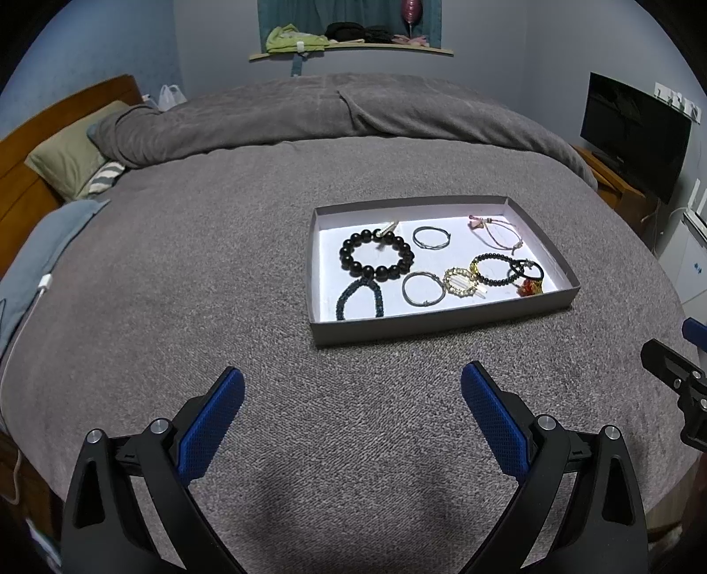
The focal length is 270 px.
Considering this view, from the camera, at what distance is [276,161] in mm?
569

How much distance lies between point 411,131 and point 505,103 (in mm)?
1997

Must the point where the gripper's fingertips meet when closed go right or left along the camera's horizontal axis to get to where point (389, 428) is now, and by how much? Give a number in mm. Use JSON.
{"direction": "right", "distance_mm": 28}

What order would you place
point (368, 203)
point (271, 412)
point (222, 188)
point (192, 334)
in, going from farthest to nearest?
point (222, 188) → point (368, 203) → point (192, 334) → point (271, 412)

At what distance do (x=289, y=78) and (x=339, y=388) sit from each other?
1429 mm

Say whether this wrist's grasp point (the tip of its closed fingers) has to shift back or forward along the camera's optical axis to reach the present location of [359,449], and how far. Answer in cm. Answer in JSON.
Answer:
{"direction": "forward", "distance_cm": 4.7}

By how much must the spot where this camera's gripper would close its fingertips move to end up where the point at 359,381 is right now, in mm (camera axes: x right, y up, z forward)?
(6, -39, 85)

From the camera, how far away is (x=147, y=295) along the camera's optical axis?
1.001 feet

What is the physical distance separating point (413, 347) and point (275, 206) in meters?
0.33

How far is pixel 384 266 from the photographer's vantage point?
11.58 inches

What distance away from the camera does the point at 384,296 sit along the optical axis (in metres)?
0.28

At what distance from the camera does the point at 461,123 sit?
0.61 metres

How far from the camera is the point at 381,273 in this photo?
0.29m

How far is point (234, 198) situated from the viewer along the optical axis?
1.522 ft

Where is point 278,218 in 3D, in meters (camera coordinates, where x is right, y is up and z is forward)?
(-0.115, 0.114, 0.399)

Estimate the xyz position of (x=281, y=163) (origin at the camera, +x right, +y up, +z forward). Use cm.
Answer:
(-16.4, 29.4, 56.0)

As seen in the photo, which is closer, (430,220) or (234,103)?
(430,220)

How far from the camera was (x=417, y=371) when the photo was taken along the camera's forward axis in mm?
218

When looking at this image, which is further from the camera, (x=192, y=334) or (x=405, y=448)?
(x=192, y=334)

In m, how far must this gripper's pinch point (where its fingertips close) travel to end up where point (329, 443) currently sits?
0.10

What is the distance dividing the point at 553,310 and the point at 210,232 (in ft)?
1.62

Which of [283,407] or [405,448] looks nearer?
[405,448]

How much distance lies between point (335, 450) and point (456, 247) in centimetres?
27.0

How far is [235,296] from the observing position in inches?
11.59

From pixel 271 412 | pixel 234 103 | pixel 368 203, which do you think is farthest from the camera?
pixel 234 103

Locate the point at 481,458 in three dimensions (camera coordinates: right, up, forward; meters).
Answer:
(0.101, -0.130, 0.167)

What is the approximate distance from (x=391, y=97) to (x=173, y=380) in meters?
0.83
